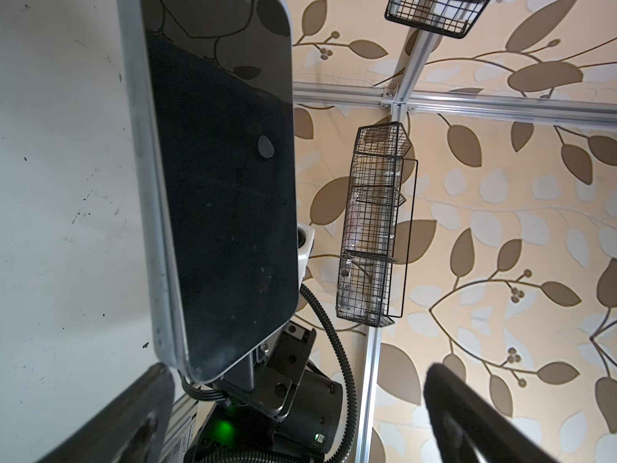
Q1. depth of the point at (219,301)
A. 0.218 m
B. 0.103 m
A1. B

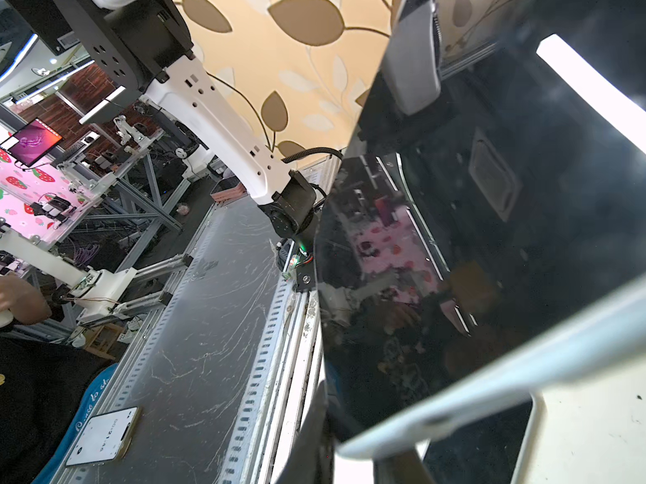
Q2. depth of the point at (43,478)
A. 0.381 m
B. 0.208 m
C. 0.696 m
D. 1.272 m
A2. C

